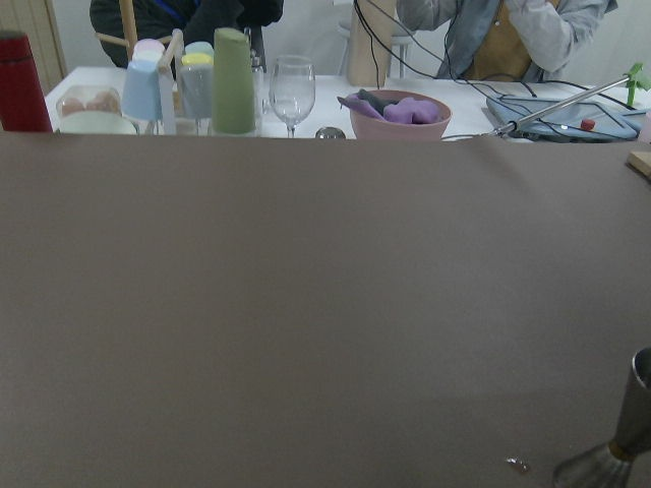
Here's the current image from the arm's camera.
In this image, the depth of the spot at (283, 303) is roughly 43cm.
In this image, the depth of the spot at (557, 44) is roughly 130cm.
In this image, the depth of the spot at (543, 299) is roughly 46cm.
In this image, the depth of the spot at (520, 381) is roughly 38cm.
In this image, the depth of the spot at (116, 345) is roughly 37cm.
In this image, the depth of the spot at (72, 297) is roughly 41cm.
